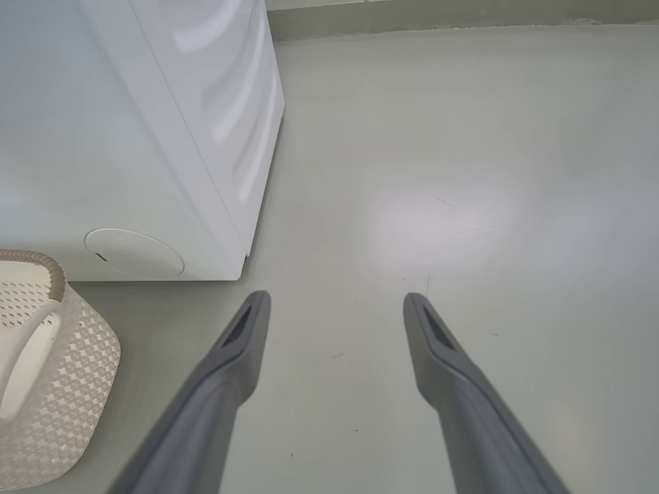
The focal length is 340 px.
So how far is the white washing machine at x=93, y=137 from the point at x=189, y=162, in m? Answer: Looks like 0.074 m.
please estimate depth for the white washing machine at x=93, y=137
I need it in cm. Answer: 24.2 cm or so.
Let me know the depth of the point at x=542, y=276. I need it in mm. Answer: The point at x=542, y=276 sits about 398 mm away.
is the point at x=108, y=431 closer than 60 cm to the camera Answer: yes
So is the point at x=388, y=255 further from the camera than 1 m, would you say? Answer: no
